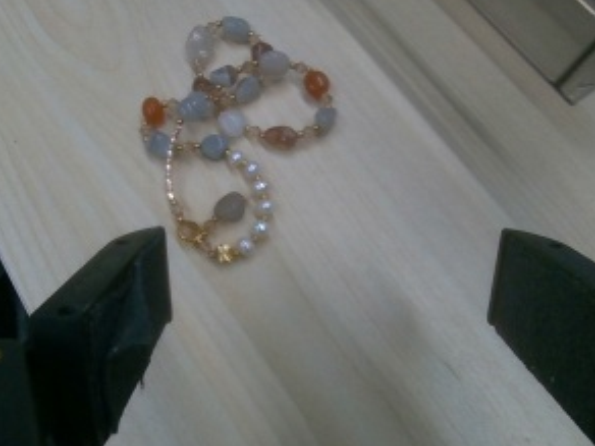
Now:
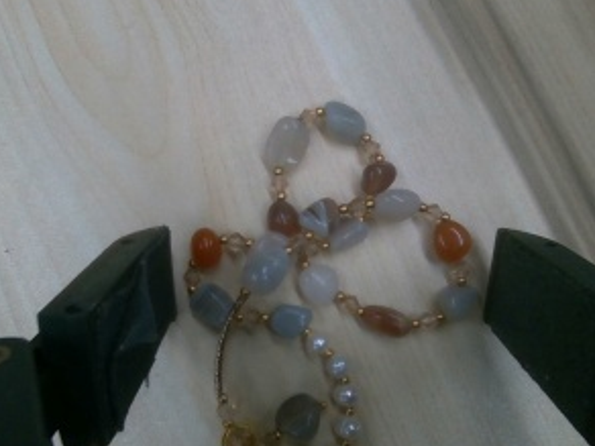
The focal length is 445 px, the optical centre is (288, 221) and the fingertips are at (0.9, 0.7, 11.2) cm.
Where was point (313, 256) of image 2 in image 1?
[226, 106]
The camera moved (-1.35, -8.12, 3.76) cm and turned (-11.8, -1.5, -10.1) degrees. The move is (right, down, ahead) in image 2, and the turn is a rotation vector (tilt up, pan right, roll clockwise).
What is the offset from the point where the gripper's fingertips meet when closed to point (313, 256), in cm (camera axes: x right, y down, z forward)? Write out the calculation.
In image 1: (226, 106)
Lens distortion: small
Corrected for the turn = (226, 106) rotated by (11.8, 1.5, 10.1) degrees = (265, -7)
Shift in y = -7 − 256 = -263 px
Pixels from centre = -7 − 221 = -228 px
Depth = (focal length × move down − pixels from centre × move ahead) ÷ shift = (445 × (-8.12) − (-228) × 3.76) ÷ (-263) = (-3613.4 − (-857.28)) ÷ (-263) = -2756.12 ÷ (-263) = 10.5 cm
Right of the camera = (x − centre x) × depth ÷ focal length = (313 − 288) × 10.5 ÷ 445 = 0.6 cm
Down from the camera = (y − centre y) × depth ÷ focal length = (256 − 221) × 10.5 ÷ 445 = 0.8 cm
From the fingertips = (right, down, depth) − fingertips = (0.6, 0.8, 10.5) − (0.9, 0.7, 11.2) = (-0.3, 0.1, -0.7) cm
Would closing now pinch that exact spot? yes
